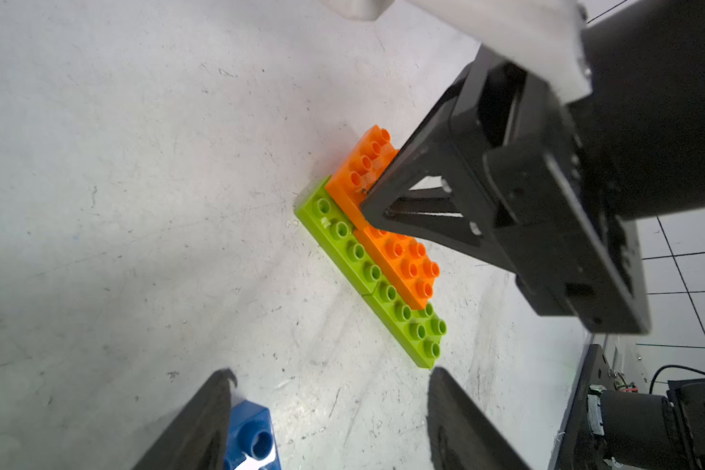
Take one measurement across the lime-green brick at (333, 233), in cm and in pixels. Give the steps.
Physical size ≈ 6.4 cm
Endpoints: (311, 194), (367, 295)
Apparent size = √((367 - 311)² + (295 - 194)²) = 115 px
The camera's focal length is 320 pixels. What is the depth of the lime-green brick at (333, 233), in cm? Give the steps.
Distance = focal length · physical size / apparent size = 320 · 6.4 / 115 = 17.8 cm
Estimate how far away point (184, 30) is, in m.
0.162
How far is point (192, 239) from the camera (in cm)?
13.8
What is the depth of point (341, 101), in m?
0.226
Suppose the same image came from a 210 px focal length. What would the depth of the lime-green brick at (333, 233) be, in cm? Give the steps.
Distance = focal length · physical size / apparent size = 210 · 6.4 / 115 = 11.7 cm
